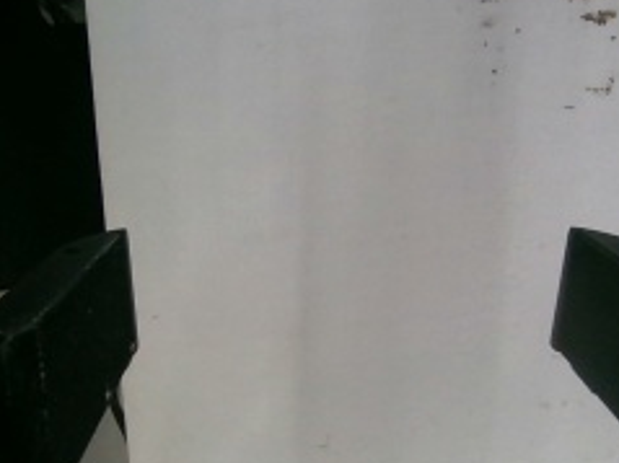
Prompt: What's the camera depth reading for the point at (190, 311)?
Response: Approx. 27.1cm

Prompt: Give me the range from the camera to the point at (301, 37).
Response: Approx. 25.7cm

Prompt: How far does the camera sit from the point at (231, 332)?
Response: Approx. 27.4cm

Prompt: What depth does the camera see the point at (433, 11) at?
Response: Approx. 26.0cm

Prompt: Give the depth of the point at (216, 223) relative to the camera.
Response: Approx. 26.6cm

